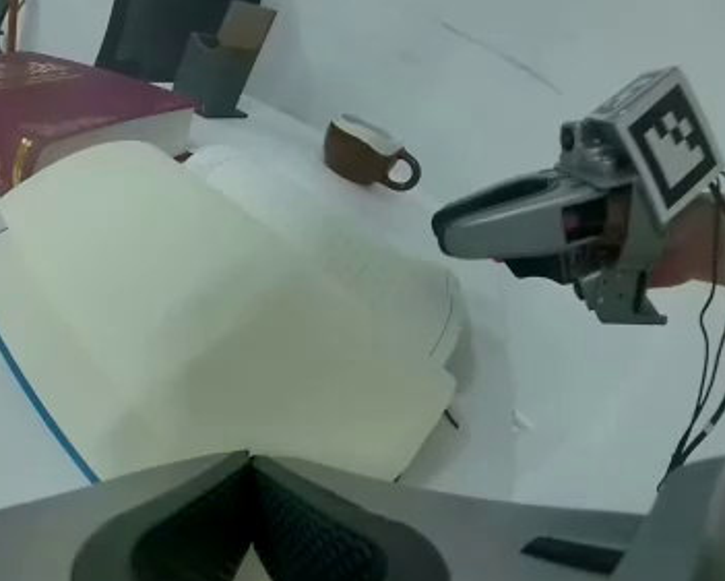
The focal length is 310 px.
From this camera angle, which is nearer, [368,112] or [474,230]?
[474,230]

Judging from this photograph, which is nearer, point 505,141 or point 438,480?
point 438,480

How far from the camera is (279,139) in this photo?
1.320ft

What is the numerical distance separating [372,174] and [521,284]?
53.5 centimetres

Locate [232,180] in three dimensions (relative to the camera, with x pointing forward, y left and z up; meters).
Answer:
(0.238, 0.106, 0.095)

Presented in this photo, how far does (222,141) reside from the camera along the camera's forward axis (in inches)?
12.00

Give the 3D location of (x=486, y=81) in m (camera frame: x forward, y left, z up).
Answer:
(0.605, -0.284, 0.427)

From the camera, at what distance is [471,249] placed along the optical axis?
216 mm

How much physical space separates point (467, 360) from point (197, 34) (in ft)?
1.613

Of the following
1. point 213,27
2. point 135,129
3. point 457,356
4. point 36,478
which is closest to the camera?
point 36,478

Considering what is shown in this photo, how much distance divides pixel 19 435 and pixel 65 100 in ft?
0.697

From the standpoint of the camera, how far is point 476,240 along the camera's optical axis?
0.695 feet

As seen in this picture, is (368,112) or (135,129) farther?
(368,112)

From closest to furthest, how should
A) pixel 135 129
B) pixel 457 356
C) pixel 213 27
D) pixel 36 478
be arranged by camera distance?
pixel 36 478
pixel 135 129
pixel 457 356
pixel 213 27

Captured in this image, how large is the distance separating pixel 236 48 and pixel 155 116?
0.226 metres

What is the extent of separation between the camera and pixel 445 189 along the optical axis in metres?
0.732

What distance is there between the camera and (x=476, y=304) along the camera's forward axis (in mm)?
338

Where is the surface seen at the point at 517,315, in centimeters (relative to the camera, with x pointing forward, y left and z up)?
(79.2, -38.8, -5.9)

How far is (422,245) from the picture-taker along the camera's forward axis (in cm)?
36.3

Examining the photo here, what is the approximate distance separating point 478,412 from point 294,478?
17.2 centimetres

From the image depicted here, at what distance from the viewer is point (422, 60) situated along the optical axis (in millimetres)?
617

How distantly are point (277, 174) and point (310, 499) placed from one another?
29.1cm

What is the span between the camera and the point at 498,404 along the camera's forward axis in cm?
23.9
